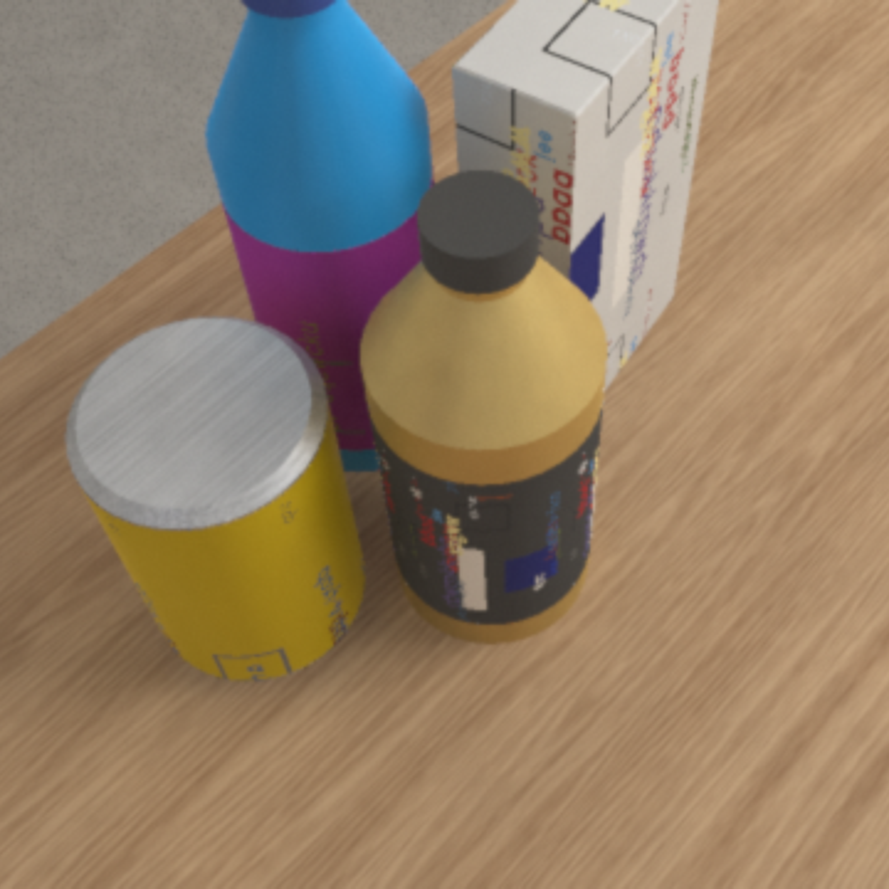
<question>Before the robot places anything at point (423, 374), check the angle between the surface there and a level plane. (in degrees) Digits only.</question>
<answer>58</answer>
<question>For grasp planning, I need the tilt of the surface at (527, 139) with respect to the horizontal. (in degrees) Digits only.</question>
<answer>90</answer>
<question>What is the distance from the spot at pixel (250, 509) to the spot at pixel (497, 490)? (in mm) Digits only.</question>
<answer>67</answer>
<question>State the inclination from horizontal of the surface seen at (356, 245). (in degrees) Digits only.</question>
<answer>89</answer>
